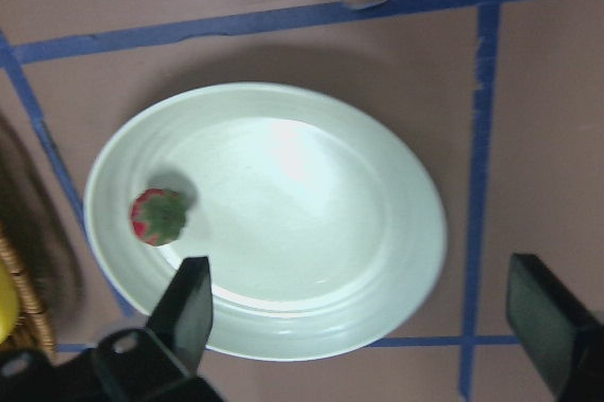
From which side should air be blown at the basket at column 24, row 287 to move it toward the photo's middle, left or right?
left

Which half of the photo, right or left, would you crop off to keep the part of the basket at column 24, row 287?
right

